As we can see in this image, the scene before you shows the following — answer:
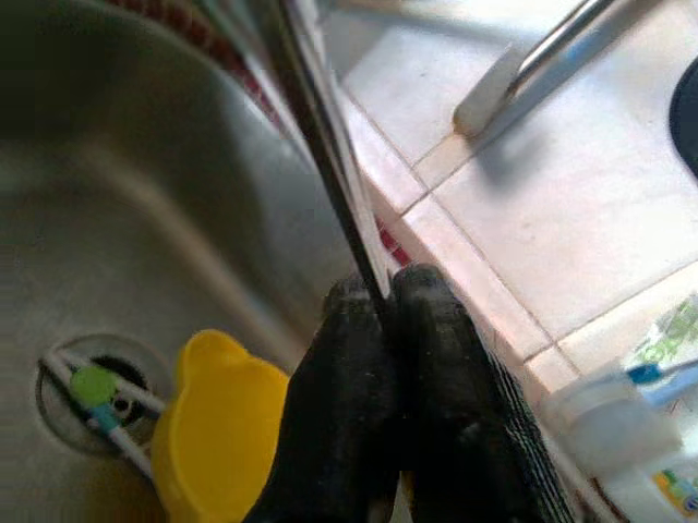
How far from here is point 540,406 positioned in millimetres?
343

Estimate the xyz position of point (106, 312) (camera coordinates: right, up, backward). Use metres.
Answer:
(-0.166, -0.037, -0.302)

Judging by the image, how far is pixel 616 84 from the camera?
35.2 cm

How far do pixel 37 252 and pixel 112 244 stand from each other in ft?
0.177

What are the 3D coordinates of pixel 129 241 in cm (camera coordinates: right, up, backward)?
(-17.6, 1.4, -35.3)

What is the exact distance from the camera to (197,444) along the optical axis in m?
0.249

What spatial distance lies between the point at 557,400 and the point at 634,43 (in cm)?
28.4

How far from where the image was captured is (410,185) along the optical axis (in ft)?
1.372

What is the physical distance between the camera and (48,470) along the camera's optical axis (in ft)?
0.766

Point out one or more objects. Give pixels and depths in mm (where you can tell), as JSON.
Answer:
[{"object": "drain", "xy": [59, 412], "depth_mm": 250}, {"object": "thin flat metal utensil", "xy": [323, 143]}]

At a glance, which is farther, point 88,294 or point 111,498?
point 88,294

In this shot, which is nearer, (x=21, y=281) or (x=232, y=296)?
(x=21, y=281)

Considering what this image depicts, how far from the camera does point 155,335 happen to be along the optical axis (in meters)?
0.318

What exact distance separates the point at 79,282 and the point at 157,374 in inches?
3.27

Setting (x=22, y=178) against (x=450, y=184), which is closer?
(x=22, y=178)

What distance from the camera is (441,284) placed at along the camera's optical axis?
77 millimetres

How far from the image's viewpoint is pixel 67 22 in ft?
0.891

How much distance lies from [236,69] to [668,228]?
0.385 meters
